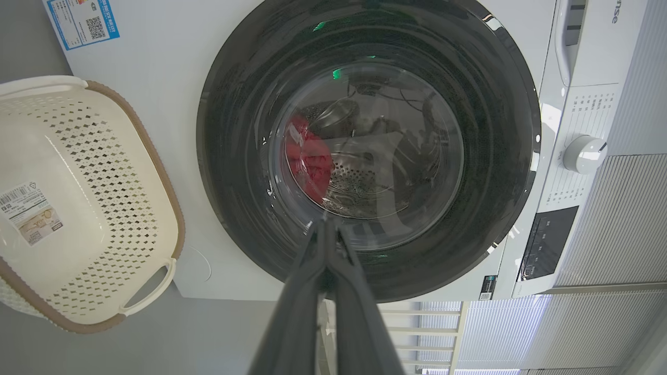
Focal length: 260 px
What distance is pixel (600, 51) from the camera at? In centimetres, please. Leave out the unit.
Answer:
27.9
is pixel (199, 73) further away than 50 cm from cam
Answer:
no
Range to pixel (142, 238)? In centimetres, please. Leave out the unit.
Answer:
41.6
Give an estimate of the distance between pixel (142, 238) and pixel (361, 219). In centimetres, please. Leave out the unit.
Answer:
37.2
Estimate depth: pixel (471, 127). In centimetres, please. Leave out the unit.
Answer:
31.9
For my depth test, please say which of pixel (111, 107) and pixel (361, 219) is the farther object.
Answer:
pixel (361, 219)
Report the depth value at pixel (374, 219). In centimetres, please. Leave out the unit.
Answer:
44.6
